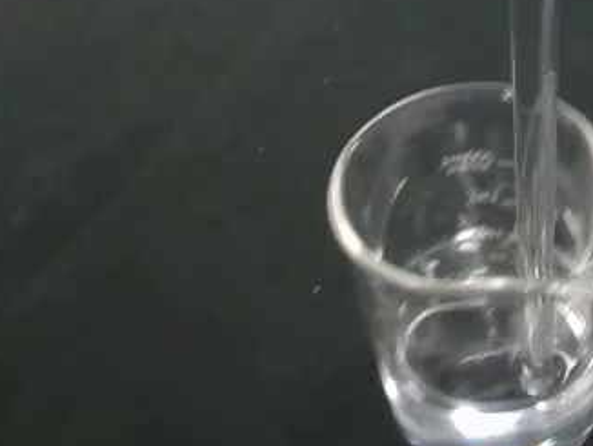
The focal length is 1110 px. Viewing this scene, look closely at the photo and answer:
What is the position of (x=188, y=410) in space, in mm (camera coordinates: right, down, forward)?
(-34, 59, 353)

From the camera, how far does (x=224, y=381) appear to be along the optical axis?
1.170 feet

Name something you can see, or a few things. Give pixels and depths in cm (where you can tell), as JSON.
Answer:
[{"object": "rod", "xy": [532, 133], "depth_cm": 28.4}, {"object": "beaker", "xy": [481, 288]}]

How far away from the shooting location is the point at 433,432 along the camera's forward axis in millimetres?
304

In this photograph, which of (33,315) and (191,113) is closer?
(33,315)

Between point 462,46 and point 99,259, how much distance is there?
16.1 centimetres

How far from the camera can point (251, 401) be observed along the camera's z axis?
0.350 m

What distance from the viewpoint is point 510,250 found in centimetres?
32.2

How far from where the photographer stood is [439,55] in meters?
0.432

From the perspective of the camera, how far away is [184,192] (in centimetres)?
41.3

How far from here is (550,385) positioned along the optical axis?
0.280m

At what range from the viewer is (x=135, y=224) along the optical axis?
408 mm

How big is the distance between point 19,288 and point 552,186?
201 millimetres

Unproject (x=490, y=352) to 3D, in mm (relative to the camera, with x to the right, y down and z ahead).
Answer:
(46, 31, 263)

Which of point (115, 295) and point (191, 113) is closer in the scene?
point (115, 295)

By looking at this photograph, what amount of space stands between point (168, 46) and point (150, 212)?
90mm

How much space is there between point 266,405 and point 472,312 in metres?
0.116

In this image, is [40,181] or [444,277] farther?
[40,181]
